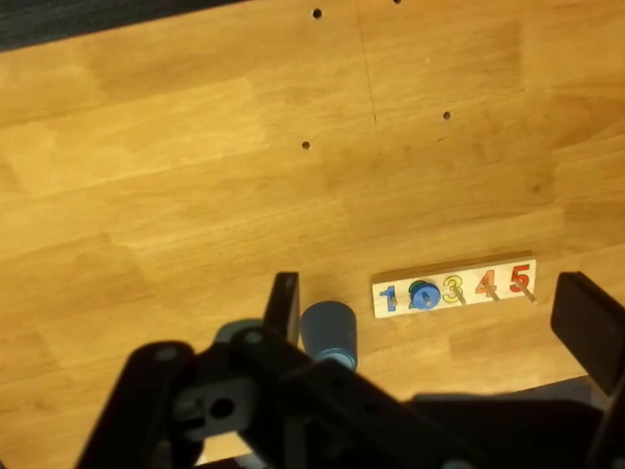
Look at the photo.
Estimate depth: the slim peg at (427, 299). [meters] Approx. 0.606 m.
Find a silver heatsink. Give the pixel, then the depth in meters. No silver heatsink in this image.
what is distance of the surface at (546, 270) to the camera
[meters] Approx. 0.614 m.
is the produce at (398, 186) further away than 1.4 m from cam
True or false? Not in view.
Straight-line distance, the surface at (553, 146) to the surface at (530, 372) in meters? Approx. 0.342 m.
